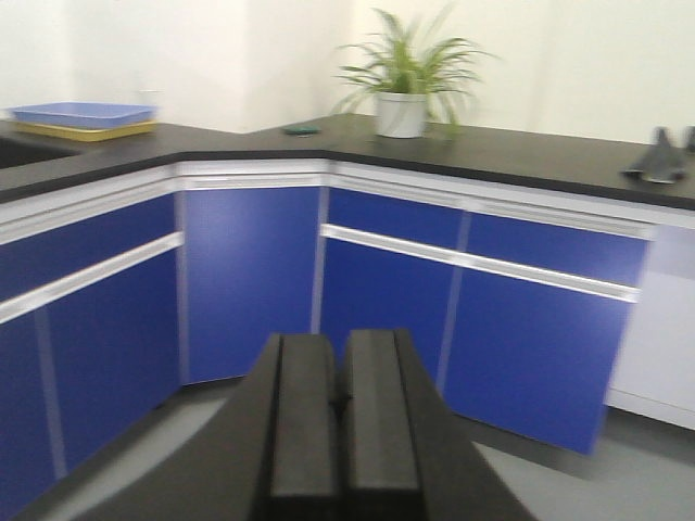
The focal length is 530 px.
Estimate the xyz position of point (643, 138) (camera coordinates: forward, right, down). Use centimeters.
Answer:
(170.3, 96.9, -31.2)

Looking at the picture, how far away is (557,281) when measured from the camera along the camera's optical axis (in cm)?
125.4

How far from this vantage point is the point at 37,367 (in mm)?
1053

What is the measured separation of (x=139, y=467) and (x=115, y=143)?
0.79 m

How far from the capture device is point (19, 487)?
1066 mm

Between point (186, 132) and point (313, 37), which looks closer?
point (186, 132)

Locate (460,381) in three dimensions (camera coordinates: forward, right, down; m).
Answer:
(1.436, 0.334, 0.385)

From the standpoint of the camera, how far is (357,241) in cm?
146.7

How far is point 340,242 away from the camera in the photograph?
149.3cm

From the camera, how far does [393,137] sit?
1.60 meters

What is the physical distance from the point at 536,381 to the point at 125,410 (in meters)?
1.01

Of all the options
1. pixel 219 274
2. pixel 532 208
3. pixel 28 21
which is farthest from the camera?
pixel 28 21

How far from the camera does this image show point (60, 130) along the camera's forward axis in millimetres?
1331

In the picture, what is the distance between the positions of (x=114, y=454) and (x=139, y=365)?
239 mm

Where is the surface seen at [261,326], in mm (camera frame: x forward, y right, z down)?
(1547, -214, 256)

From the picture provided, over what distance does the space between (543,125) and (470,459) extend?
192.3cm

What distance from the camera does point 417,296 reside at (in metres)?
1.43

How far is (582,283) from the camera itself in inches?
48.46

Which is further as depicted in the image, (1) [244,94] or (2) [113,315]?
(1) [244,94]

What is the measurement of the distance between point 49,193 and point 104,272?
0.758 ft

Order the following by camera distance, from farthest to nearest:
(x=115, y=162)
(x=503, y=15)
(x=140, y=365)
1. (x=503, y=15)
2. (x=140, y=365)
3. (x=115, y=162)

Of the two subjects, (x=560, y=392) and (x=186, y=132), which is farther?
(x=186, y=132)

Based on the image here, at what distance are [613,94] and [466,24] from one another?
0.53 meters
